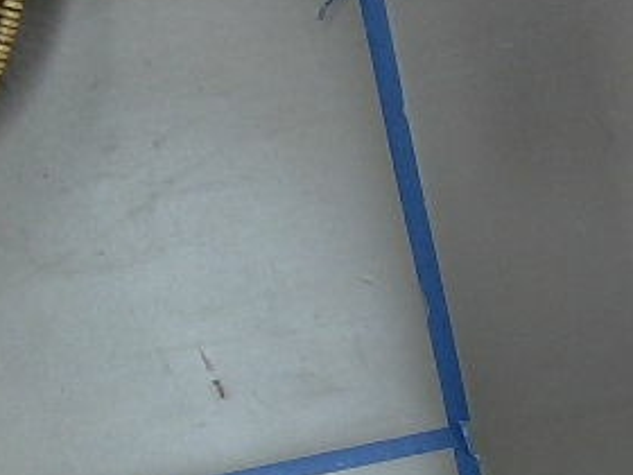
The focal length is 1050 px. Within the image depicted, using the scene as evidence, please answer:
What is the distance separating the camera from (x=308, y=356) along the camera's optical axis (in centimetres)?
46.1

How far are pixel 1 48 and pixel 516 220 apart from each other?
0.217m

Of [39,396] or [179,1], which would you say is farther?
[39,396]

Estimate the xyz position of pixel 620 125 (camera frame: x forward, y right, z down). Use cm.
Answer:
(43.6, 12.8, -4.7)

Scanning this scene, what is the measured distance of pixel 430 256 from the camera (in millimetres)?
451

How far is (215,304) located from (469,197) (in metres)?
0.119

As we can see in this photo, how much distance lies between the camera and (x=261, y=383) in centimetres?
46.5

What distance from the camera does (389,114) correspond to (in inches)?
17.39

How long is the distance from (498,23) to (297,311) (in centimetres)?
14.9

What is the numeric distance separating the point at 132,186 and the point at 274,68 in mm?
79

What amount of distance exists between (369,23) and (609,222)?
5.20 inches

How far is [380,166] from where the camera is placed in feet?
1.461

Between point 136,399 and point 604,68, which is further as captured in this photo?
point 136,399

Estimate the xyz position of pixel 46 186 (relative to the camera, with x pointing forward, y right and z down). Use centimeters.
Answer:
(45.5, -11.4, -2.1)

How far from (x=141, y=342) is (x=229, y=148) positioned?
9.5cm

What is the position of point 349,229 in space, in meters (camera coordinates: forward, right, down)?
(0.451, 0.014, -0.003)

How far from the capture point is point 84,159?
0.453 m

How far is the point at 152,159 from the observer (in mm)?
451

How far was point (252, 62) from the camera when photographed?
1.448 ft

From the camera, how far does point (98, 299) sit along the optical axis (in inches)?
18.21

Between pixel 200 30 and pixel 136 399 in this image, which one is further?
pixel 136 399
